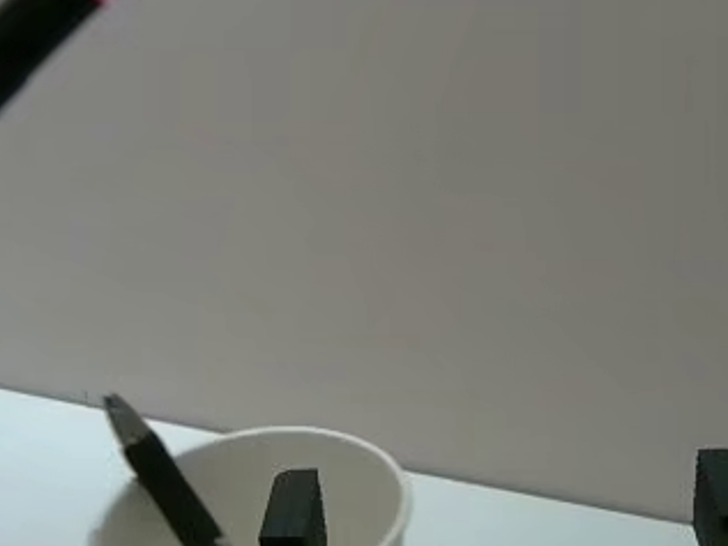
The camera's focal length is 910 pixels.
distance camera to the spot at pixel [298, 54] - 413 millimetres
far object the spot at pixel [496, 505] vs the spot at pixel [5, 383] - The spot at pixel [5, 383]
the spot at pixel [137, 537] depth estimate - 285 millimetres
